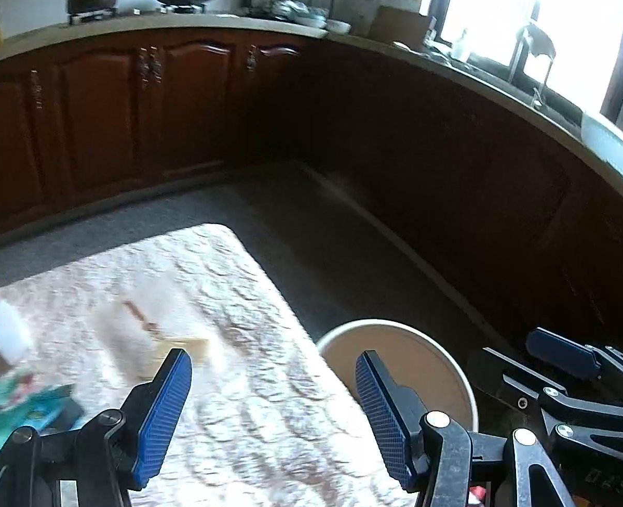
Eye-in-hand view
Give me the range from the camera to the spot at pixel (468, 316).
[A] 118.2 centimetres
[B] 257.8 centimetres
A

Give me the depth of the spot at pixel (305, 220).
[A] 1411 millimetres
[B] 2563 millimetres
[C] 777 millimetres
A

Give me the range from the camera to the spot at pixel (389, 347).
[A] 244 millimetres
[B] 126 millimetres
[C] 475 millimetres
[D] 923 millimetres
C

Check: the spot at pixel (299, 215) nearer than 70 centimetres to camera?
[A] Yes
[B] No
B

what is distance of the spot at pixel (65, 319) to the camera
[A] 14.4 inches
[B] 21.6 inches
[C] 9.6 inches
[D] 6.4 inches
C

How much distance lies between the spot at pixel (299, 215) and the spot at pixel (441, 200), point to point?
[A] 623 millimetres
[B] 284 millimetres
A

